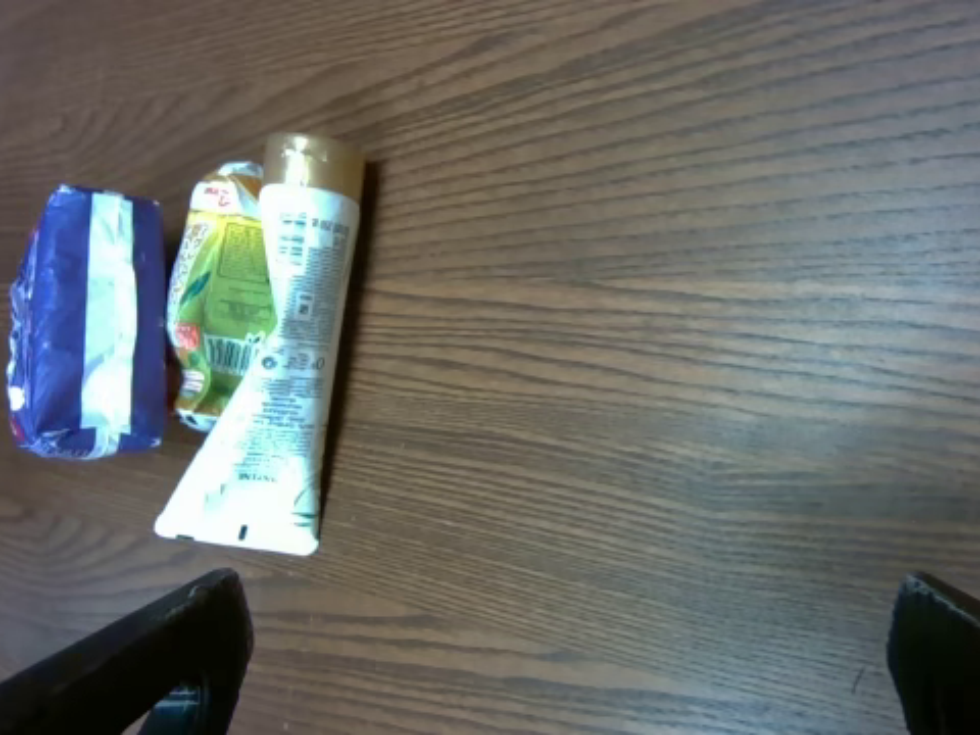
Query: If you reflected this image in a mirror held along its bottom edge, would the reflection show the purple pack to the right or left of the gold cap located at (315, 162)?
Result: Left
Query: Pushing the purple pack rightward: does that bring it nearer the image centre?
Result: Yes
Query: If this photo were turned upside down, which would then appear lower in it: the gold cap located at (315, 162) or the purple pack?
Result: The gold cap
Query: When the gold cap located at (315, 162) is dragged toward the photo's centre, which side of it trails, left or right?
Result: Left
